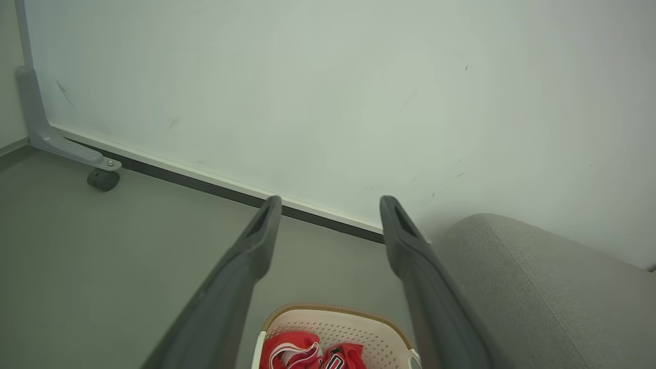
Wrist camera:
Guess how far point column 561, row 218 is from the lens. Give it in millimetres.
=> 855
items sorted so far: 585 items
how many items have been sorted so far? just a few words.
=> 585 items
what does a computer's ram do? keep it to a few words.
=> holds data for short-term use
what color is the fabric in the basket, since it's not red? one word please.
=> red
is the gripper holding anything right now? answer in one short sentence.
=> no, the gripper is open and empty.
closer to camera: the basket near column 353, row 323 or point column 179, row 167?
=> basket near column 353, row 323
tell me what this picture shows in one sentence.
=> an open gripper points toward a pale basket with some cloth in it, on a gray floor by a white panel and a gray padded piece of furniture.
